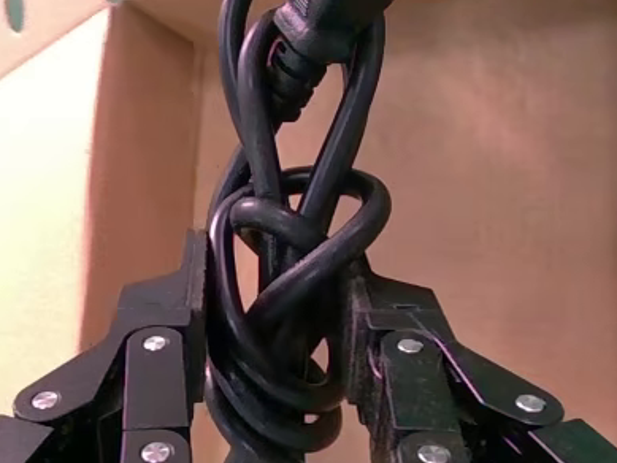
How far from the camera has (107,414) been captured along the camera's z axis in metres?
0.109

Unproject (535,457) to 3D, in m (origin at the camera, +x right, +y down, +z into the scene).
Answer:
(0.033, 0.034, 0.105)

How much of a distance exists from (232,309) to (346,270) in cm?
2.5

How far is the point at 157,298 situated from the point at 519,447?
0.070 meters

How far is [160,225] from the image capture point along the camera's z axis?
0.245 meters

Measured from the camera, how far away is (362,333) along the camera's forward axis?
0.437 ft

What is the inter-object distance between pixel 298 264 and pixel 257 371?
0.078 ft

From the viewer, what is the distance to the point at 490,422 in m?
0.113

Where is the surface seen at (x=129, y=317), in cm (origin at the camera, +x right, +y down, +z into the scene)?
(-3.4, 1.6, 12.7)

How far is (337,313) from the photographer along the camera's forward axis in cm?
15.0

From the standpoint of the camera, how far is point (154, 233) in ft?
0.796

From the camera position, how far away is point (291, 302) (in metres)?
0.142

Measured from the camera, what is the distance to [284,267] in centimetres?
14.8

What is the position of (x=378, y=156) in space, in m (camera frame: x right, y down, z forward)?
(0.023, -0.025, 0.240)

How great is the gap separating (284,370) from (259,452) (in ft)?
0.060

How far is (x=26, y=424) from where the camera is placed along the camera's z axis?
0.098 meters

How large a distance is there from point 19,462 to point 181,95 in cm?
19.4

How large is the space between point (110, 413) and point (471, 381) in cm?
6.0
